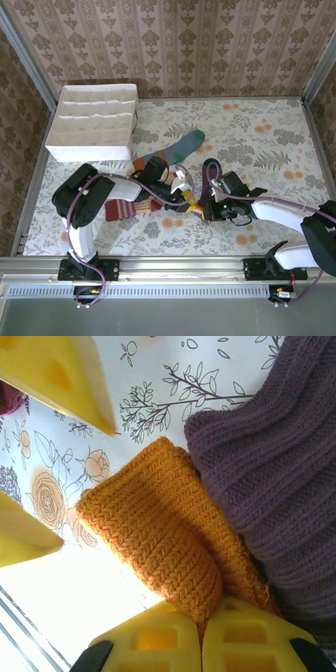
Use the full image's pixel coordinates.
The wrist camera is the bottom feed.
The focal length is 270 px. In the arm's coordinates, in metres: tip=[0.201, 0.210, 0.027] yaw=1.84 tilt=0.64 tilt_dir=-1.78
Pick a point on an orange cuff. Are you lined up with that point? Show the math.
Orange cuff: at (153, 539)
Spot straight below the gripper: (226, 586)
Error right in the image ≈ -0.004 m
Error up in the image ≈ 0.028 m
Image right, in the arm's axes = (cos(yaw), sin(yaw)) = (cos(1.84), sin(1.84)) = (-0.266, 0.964)
Image up, in the arm's axes = (-sin(yaw), cos(yaw)) = (-0.964, -0.266)
Move = error right × image right + error up × image up = -0.004 × (-0.266, 0.964) + 0.028 × (-0.964, -0.266) = (-0.026, -0.011) m
New position = tip + move = (0.201, 0.210) + (-0.026, -0.011) = (0.175, 0.199) m
Distance to move = √((-0.026)² + (-0.011)²) = 0.028 m
Lined up (within 0.02 m)? 0.028 ≥ 0.02, so no
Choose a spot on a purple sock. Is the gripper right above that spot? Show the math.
Purple sock: at (321, 476)
Spot straight below the gripper: (226, 586)
Error right in the image ≈ 0.037 m
Error up in the image ≈ 0.046 m
Image right, in the arm's axes = (cos(yaw), sin(yaw)) = (cos(1.84), sin(1.84)) = (-0.266, 0.964)
Image up, in the arm's axes = (-sin(yaw), cos(yaw)) = (-0.964, -0.266)
Move = error right × image right + error up × image up = 0.037 × (-0.266, 0.964) + 0.046 × (-0.964, -0.266) = (-0.054, 0.023) m
New position = tip + move = (0.201, 0.210) + (-0.054, 0.023) = (0.147, 0.233) m
Distance to move = √((-0.054)² + 0.023²) = 0.059 m
Lined up (within 0.02 m)? 0.059 ≥ 0.02, so no
